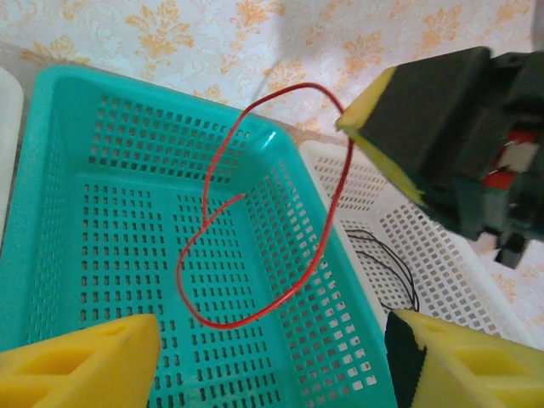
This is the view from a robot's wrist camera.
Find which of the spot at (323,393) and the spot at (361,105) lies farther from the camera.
The spot at (323,393) is more distant.
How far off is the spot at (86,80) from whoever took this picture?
It's about 0.294 m away.
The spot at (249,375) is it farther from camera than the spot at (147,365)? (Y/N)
Y
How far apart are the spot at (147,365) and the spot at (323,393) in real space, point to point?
Straight line: 0.256 m.
